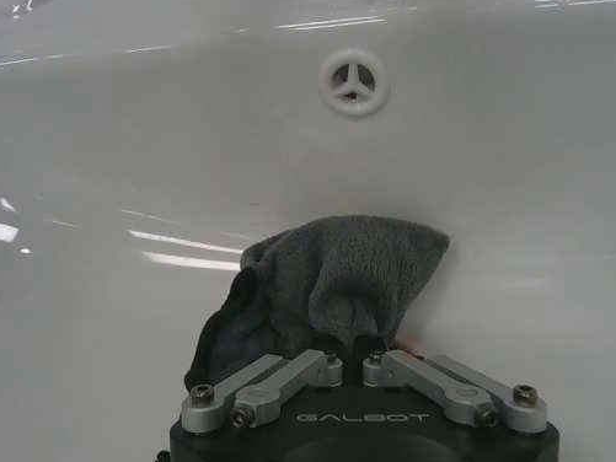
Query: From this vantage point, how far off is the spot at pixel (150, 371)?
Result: ~248 mm
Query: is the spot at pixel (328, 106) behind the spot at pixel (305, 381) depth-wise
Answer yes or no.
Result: Yes
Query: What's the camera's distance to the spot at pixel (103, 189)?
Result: ~262 mm
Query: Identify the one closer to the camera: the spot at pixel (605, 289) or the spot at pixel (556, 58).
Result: The spot at pixel (556, 58)
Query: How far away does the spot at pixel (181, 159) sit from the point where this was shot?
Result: ~245 mm
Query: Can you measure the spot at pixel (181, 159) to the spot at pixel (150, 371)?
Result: ~111 mm
